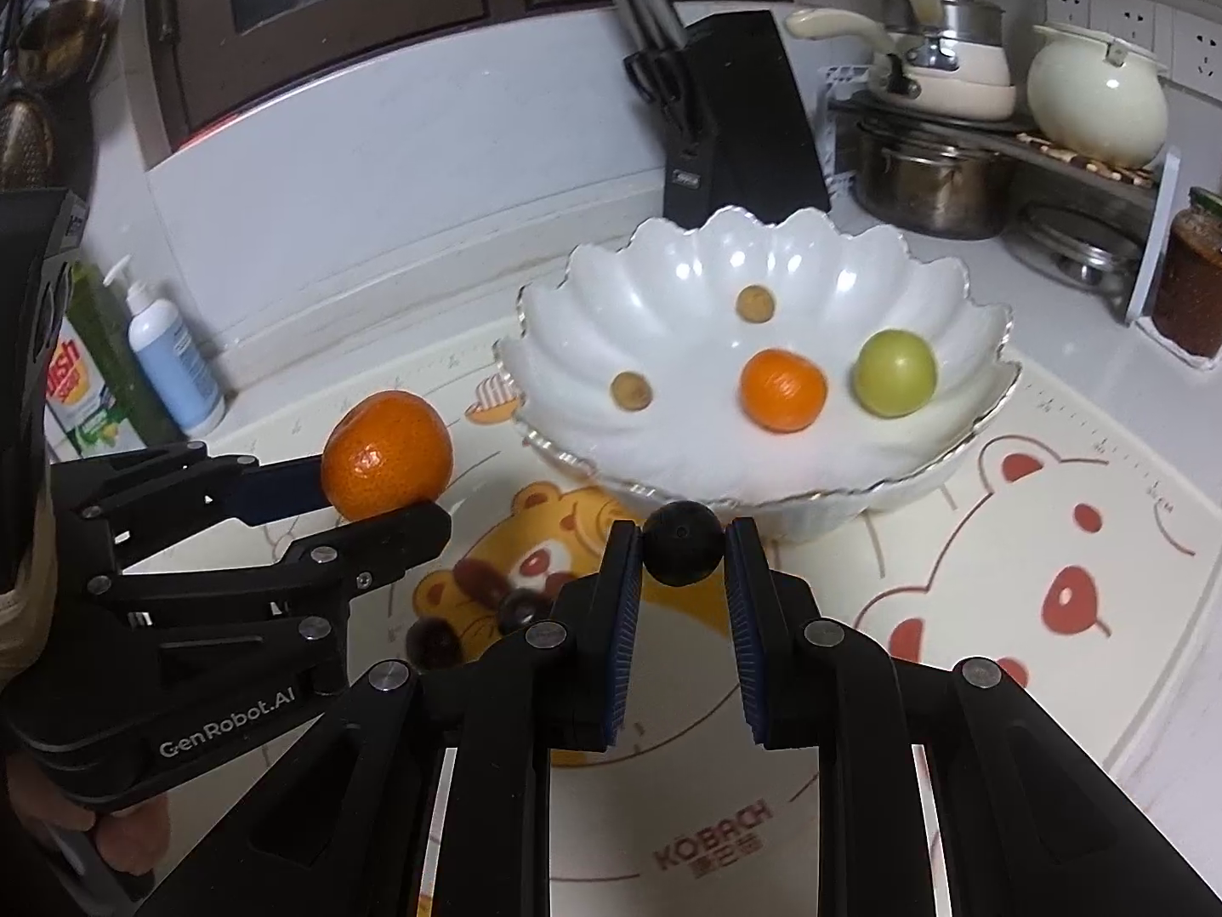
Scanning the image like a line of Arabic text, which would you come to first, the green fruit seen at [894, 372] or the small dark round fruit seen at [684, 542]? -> the green fruit
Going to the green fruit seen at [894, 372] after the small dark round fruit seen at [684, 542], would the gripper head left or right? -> right
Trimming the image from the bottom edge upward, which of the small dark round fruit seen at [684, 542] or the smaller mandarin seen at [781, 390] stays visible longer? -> the smaller mandarin
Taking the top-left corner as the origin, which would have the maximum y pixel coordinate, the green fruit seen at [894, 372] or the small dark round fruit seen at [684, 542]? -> the small dark round fruit
